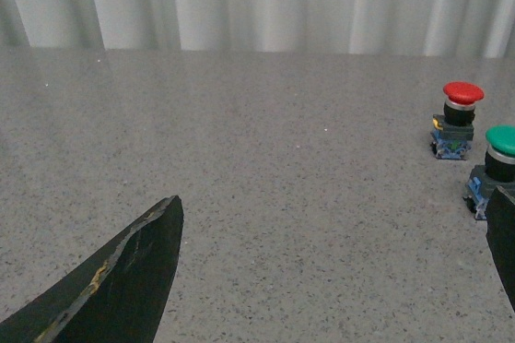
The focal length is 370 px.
> gripper to the red-capped button at (x=463, y=93): go left or go right?
(1) right (2) left
(1)
> How far does the arm still need to advance before the fingertips are even with the red-capped button at (x=463, y=93)?
(1) 17.3 in (2) 5.5 in (3) 9.7 in
(3)
